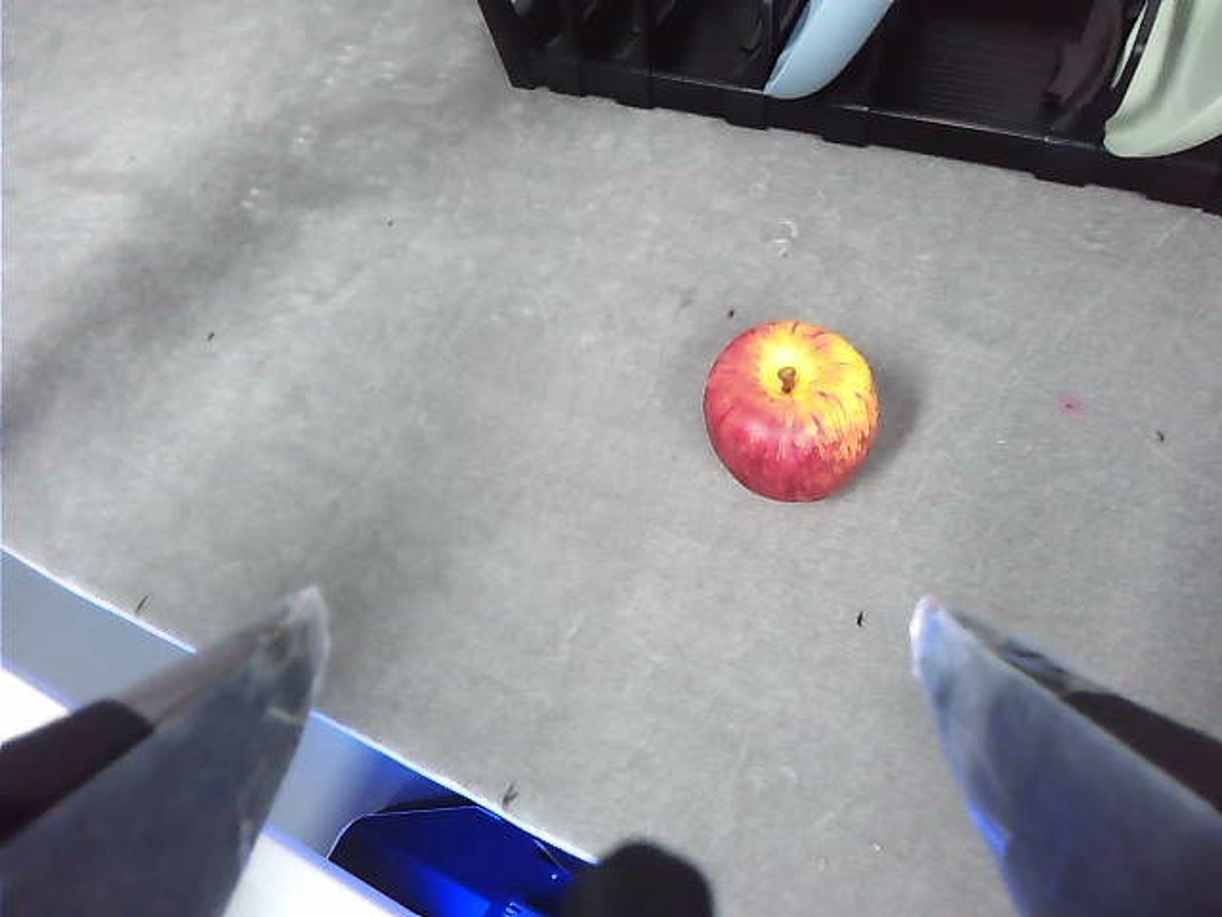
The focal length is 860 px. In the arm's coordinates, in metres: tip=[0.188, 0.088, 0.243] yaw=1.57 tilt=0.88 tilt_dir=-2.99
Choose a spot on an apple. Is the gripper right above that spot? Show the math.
Apple: pixel (791, 400)
Where the gripper would land: (724, 804)
Gap right in the image ≈ 0.038 m
Gap up in the image ≈ 0.140 m
Image right, in the arm's axes = (cos(yaw), sin(yaw)) = (cos(1.57), sin(1.57)) = (0.001, 1.000)
Image up, in the arm's axes = (-sin(yaw), cos(yaw)) = (-1.000, 0.001)
Move = gap right × image right + gap up × image up = 0.038 × (0.001, 1.000) + 0.140 × (-1.000, 0.001) = (-0.140, 0.038) m
Target = tip + move = (0.188, 0.088) + (-0.140, 0.038) = (0.048, 0.126) m
Distance to move = √((-0.140)² + 0.038²) = 0.145 m
Lined up (within 0.02 m)? 0.145 ≥ 0.02, so no
